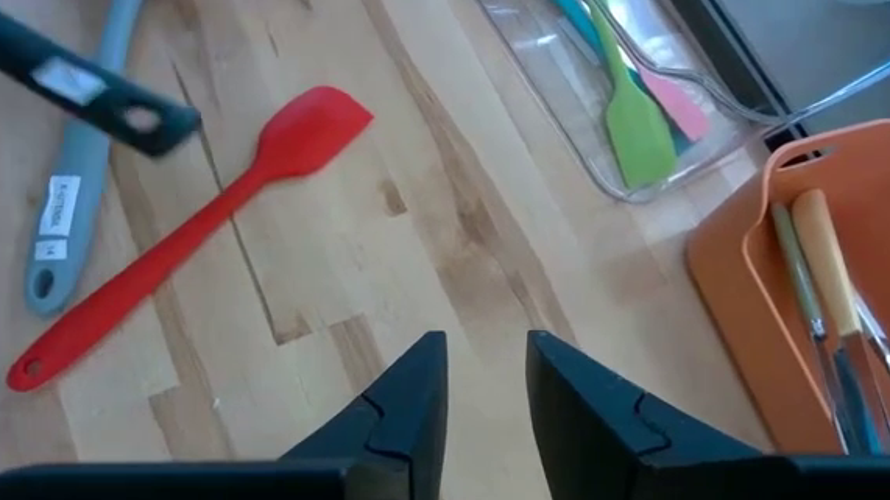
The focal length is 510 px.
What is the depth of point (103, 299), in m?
0.221
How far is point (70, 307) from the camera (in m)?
0.220
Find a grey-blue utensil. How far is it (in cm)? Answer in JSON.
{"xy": [67, 197], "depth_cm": 22.2}
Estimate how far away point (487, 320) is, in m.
0.267
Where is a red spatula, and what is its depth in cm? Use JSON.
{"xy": [186, 228], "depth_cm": 24.2}
